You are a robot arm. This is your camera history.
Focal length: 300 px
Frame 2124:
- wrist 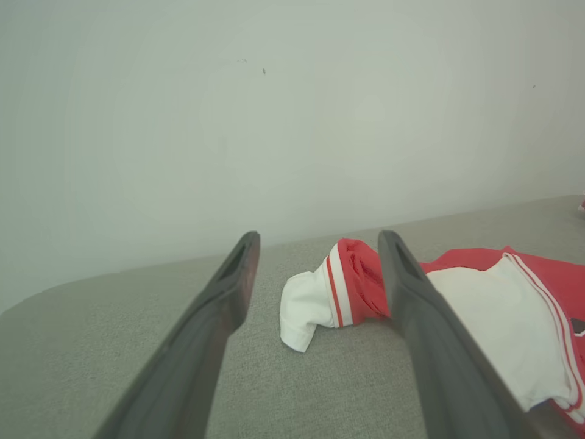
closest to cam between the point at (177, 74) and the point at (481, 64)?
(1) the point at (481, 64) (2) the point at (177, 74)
(2) the point at (177, 74)

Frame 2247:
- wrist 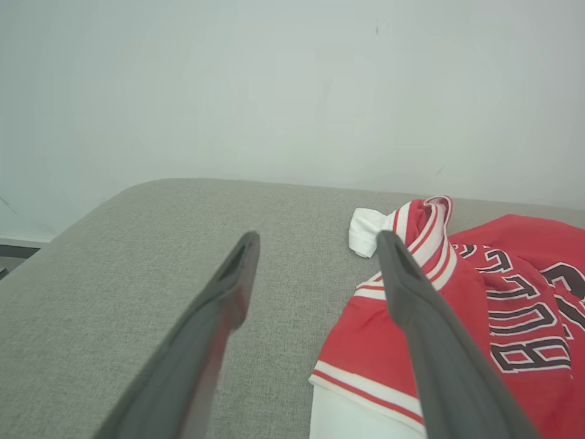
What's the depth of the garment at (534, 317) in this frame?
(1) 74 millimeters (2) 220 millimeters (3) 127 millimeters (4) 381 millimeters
(2) 220 millimeters

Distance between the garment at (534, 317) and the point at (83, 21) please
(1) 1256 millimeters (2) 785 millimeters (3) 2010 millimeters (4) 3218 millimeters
(2) 785 millimeters

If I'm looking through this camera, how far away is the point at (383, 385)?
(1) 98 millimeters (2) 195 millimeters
(2) 195 millimeters

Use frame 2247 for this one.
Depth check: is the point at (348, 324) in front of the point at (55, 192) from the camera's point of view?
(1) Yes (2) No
(1) Yes

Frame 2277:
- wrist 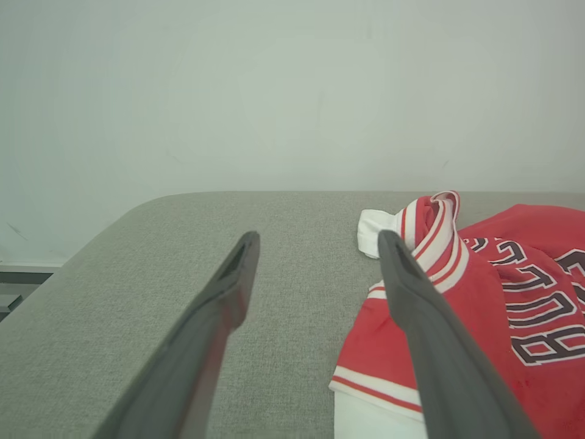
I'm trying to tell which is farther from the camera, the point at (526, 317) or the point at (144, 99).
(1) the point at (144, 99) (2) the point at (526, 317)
(1) the point at (144, 99)

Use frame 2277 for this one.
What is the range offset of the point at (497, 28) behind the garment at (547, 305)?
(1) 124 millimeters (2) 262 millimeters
(2) 262 millimeters

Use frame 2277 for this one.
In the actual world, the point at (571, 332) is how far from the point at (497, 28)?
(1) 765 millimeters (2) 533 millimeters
(2) 533 millimeters

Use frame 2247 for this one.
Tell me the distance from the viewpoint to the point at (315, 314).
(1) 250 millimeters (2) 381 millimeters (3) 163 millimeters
(1) 250 millimeters

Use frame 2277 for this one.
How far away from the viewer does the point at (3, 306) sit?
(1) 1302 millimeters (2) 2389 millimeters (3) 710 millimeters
(3) 710 millimeters

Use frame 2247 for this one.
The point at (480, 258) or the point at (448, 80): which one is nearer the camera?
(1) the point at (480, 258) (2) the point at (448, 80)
(1) the point at (480, 258)

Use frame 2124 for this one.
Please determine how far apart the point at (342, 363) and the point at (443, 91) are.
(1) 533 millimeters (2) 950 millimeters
(1) 533 millimeters

